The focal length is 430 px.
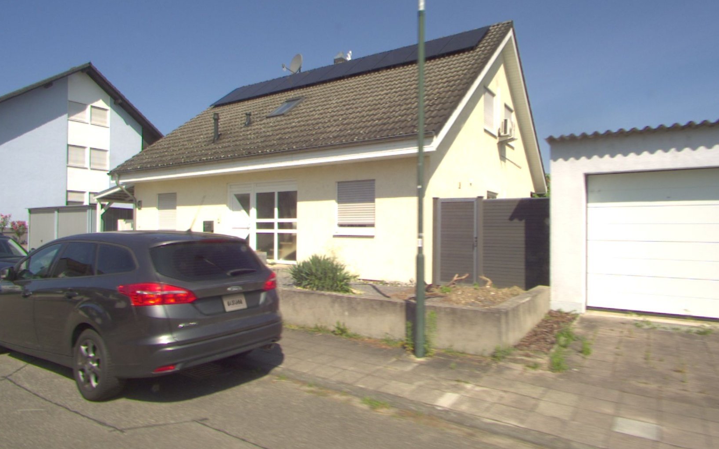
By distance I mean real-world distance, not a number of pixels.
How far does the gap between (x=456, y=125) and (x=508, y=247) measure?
346 centimetres

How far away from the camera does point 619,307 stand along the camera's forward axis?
701 cm

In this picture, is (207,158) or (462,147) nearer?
(462,147)

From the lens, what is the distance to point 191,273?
4.06 metres

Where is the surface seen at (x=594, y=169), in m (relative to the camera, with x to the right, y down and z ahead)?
(3.88, -0.88, 6.95)

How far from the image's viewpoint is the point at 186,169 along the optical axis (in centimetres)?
1312

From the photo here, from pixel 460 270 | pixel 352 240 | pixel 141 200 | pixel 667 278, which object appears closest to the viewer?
pixel 667 278

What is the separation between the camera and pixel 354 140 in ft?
31.3

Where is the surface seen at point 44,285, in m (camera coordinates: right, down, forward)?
(-3.20, 0.59, 4.53)

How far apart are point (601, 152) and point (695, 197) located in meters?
1.49

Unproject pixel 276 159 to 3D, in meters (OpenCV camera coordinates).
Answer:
(-2.09, -1.59, 10.98)

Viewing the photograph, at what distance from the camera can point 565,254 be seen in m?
7.20

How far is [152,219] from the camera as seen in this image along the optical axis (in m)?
15.2

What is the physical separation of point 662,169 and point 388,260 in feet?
17.8

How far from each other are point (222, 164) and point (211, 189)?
150 centimetres

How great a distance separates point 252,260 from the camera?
15.5ft

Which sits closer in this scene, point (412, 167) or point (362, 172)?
point (412, 167)

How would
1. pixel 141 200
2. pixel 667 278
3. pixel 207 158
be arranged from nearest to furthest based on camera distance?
pixel 667 278
pixel 207 158
pixel 141 200

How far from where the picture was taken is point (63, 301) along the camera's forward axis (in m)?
4.20

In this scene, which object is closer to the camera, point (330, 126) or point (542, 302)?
point (542, 302)

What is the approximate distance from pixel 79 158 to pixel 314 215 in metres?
24.5

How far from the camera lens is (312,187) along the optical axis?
11084 mm

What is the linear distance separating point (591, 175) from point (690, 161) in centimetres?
138
